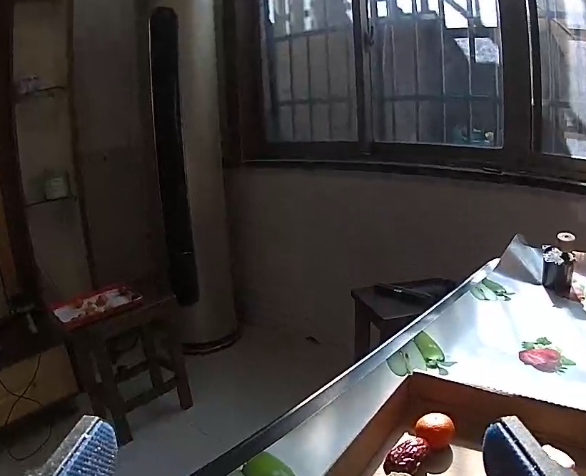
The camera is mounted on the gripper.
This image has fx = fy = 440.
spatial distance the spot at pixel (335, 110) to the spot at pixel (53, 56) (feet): 4.2
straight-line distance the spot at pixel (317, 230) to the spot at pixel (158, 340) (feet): 2.7
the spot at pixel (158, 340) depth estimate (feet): 5.6
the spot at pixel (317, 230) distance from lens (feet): 6.2
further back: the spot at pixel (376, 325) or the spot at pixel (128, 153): spot at pixel (128, 153)
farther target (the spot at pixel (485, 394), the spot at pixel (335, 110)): spot at pixel (335, 110)
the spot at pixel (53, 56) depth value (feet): 5.1
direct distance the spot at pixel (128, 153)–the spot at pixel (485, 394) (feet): 6.0
